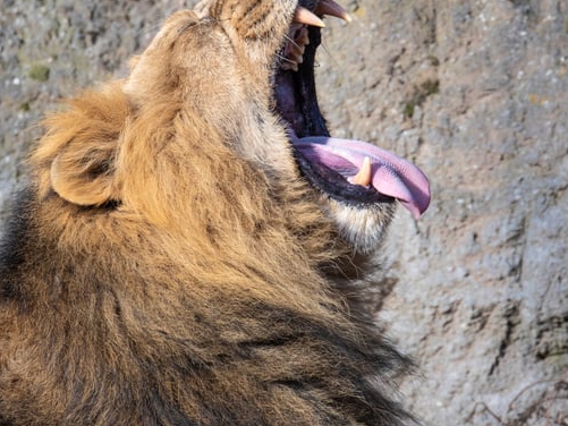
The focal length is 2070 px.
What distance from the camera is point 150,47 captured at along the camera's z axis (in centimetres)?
681

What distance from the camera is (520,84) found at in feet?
32.6

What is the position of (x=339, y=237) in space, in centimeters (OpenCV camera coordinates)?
(17, 8, 643)

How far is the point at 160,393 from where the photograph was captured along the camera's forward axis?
18.4ft

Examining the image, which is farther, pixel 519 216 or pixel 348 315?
pixel 519 216

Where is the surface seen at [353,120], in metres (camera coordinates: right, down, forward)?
(0.35, -0.47, 10.43)

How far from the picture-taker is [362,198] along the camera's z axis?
6460 mm

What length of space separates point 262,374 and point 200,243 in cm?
41

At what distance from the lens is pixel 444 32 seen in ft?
33.7

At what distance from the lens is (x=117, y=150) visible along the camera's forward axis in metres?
6.04

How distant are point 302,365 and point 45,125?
1.21 meters

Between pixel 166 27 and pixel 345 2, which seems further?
pixel 345 2

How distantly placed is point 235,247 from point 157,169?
32 cm

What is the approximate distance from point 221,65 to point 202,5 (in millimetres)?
457

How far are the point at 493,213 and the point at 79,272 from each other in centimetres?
434

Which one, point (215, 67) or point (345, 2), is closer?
point (215, 67)

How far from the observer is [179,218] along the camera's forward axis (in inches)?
229

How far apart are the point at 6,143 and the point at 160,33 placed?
4379 mm

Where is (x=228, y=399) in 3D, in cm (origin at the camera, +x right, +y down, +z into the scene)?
(-15, 51, 571)

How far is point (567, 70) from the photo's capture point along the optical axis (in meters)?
9.84

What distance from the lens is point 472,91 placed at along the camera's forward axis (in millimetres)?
10065
